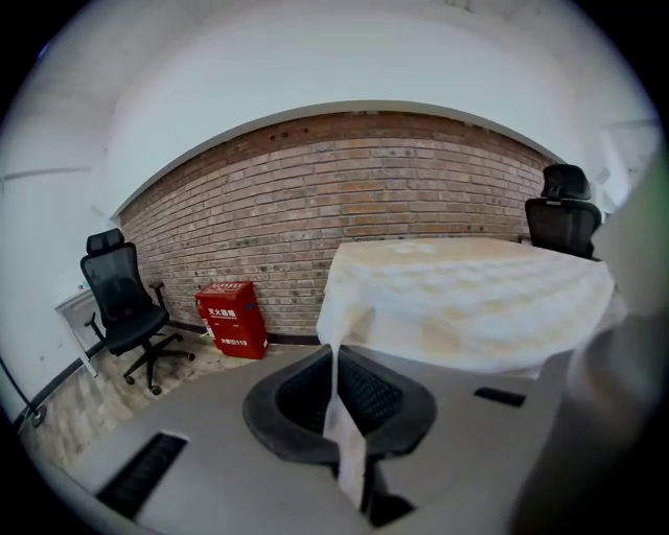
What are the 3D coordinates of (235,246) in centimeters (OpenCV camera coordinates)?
(-63.9, -14.5, 93.4)

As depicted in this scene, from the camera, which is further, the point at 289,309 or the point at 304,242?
the point at 289,309

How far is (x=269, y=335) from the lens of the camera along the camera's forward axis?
113.2 cm

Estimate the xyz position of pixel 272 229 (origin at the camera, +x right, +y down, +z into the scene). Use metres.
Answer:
(-0.359, -0.229, 0.882)

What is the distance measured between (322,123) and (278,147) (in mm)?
277

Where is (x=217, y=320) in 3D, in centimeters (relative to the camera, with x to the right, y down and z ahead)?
(-76.7, 34.9, 88.6)

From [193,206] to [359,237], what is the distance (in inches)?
46.30

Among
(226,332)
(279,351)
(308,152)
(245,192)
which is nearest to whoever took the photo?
(308,152)

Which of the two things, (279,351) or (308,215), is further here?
(279,351)

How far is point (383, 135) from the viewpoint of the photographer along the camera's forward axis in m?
0.67

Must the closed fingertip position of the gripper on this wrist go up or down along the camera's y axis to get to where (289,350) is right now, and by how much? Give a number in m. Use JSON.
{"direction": "down", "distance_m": 0.566}

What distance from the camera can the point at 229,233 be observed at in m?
0.91

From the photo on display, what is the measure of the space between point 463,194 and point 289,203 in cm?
102.2

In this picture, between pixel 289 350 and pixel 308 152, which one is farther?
pixel 289 350

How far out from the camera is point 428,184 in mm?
732

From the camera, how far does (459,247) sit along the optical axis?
1.594 ft

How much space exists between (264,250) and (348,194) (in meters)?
0.59

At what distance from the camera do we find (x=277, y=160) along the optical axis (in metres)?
0.76

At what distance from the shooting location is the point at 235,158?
761 mm

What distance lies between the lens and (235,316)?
2.818 ft

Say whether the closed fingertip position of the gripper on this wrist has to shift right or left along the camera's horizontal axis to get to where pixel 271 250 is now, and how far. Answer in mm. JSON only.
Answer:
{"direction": "left", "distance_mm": 386}

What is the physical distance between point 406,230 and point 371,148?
0.48 metres

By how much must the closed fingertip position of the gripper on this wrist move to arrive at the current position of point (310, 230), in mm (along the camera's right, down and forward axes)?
(-133, -266, 758)

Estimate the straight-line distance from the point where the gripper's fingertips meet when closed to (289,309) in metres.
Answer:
1.02

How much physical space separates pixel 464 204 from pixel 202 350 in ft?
7.23

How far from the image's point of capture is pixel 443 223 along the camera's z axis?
0.79 metres

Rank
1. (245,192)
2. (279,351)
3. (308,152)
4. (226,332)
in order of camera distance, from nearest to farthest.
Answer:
(308,152)
(245,192)
(226,332)
(279,351)
